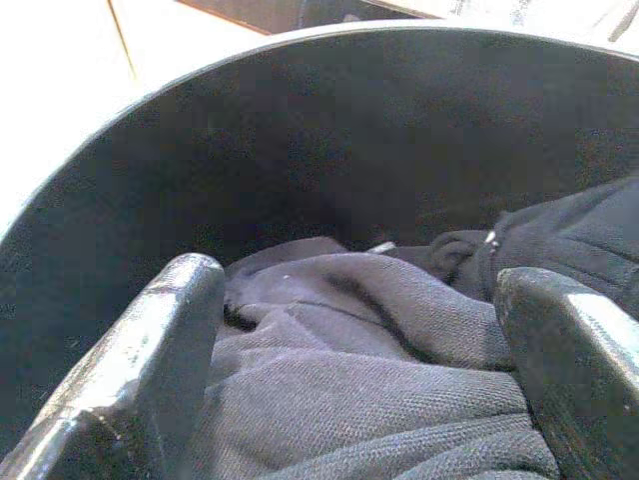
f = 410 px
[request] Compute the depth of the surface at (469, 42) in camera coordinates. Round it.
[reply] Around 7 in.
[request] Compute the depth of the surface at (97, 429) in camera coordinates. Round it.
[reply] Around 2 in.
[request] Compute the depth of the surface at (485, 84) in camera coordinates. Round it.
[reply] Around 7 in.
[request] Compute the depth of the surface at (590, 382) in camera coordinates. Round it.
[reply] Around 3 in.
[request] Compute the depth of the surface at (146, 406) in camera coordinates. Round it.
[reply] Around 2 in.
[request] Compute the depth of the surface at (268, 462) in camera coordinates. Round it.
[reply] Around 3 in.
